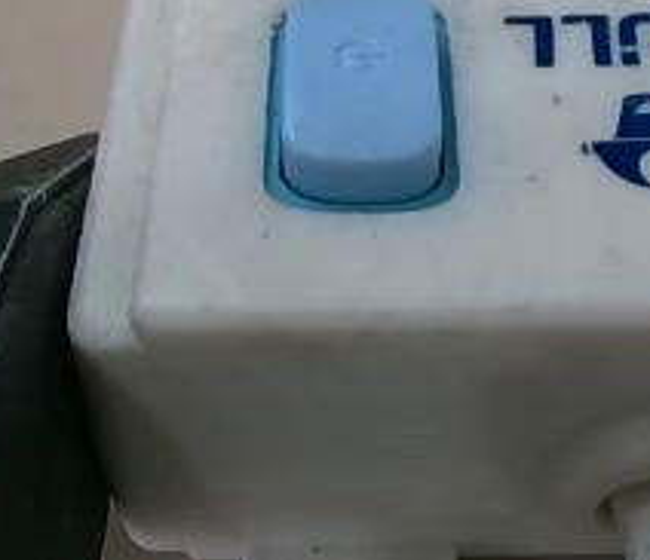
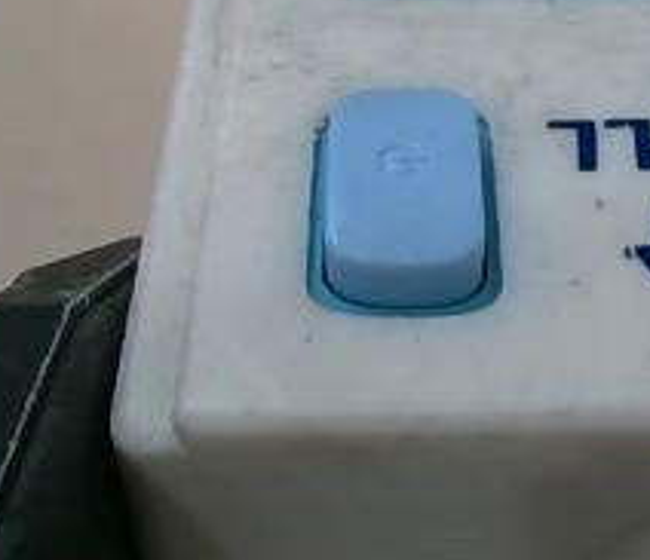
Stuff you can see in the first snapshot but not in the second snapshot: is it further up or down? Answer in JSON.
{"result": "down"}
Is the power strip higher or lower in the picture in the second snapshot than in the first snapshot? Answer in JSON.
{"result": "lower"}
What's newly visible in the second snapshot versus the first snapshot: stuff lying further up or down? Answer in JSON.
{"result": "up"}
